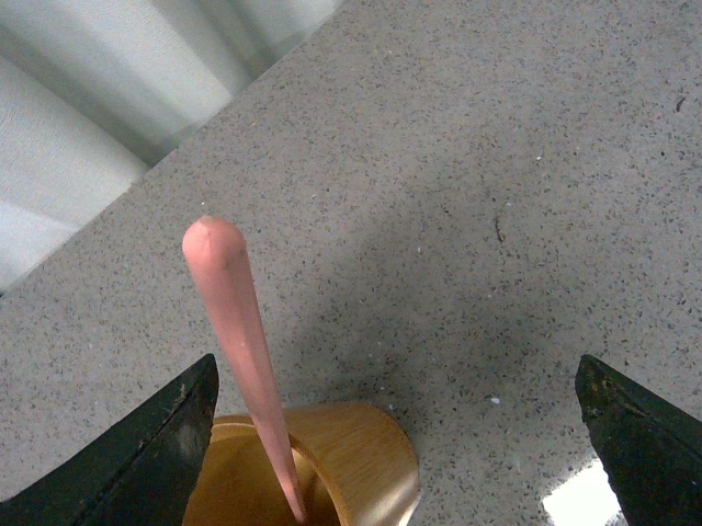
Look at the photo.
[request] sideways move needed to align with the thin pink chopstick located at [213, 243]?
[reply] Roughly 1.0 in to the left.
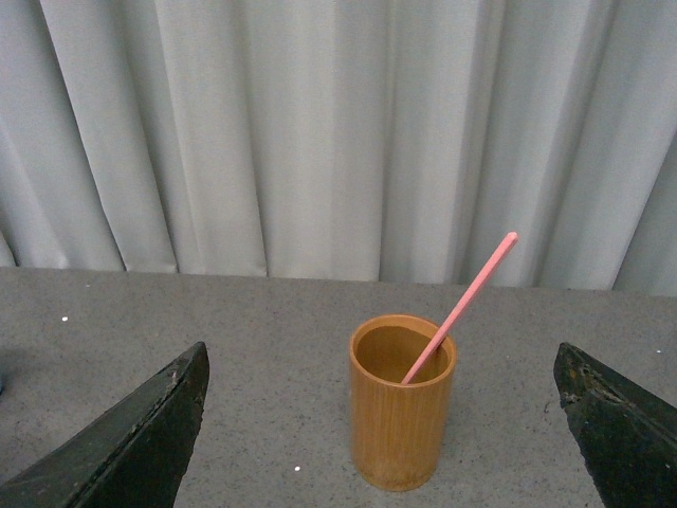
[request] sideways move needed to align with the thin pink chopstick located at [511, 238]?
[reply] Roughly 4.4 in to the right.
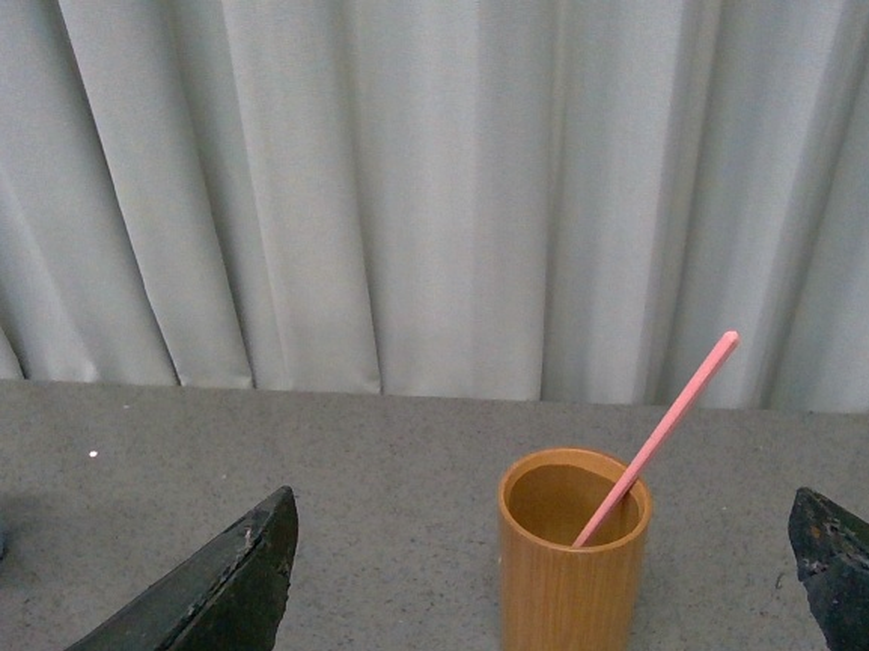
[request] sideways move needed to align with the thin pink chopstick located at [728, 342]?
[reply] Roughly 4.4 in to the right.
